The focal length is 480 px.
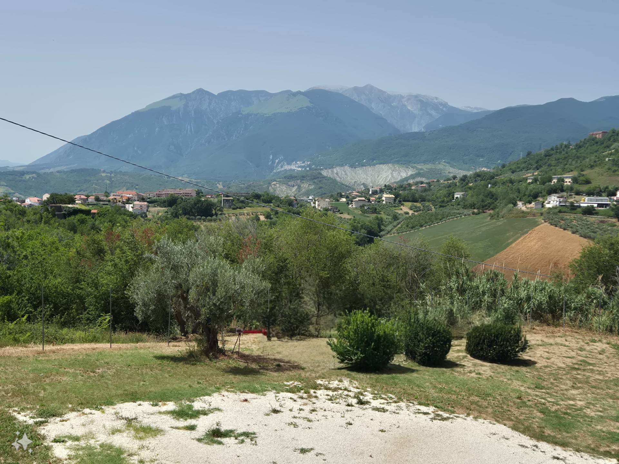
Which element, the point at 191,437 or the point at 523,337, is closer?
the point at 191,437

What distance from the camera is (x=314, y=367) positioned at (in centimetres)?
1867

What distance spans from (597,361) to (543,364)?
2.70 m

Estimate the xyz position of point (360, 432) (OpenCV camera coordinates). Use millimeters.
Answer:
(1206, 4766, 11391)

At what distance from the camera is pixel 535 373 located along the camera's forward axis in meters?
18.6

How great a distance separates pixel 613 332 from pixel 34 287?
103 feet

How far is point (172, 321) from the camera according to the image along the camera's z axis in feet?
80.4

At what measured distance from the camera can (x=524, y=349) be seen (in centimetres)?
2014

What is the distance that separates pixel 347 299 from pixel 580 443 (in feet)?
75.5

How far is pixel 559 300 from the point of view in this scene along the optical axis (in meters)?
28.7

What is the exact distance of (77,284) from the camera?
94.0 feet

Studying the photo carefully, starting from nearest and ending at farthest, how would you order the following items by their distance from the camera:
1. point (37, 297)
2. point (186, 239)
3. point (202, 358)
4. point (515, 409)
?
point (515, 409) → point (202, 358) → point (37, 297) → point (186, 239)

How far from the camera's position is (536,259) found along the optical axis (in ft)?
178

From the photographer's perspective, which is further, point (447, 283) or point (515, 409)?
point (447, 283)

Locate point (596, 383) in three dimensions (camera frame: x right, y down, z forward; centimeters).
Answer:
(1044, 550, 1742)

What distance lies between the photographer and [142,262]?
29203 mm

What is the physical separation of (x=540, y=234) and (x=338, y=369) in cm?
5273

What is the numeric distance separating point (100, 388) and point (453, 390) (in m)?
10.8

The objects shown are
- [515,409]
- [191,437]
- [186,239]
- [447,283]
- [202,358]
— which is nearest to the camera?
[191,437]

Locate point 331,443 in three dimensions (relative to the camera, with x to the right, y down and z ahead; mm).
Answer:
(496, 4685, 10617)

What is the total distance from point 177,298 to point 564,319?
22.4m

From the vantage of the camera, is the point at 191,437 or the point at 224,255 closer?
the point at 191,437

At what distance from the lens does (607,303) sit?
28.7m
